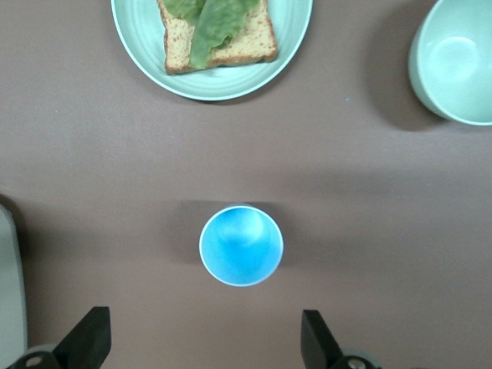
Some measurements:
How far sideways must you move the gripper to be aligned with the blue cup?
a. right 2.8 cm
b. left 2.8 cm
a
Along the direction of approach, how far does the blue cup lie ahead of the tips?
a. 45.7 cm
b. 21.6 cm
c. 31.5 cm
b
